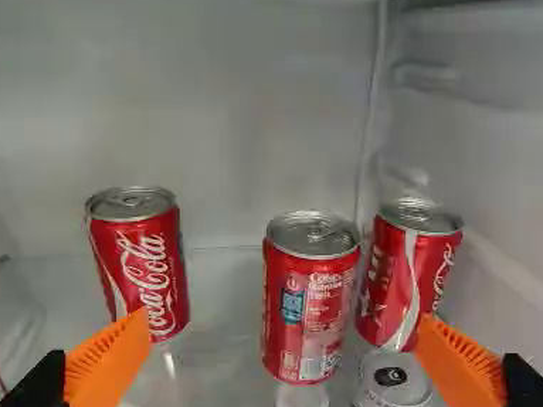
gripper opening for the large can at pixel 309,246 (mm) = 52
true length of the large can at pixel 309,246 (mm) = 110
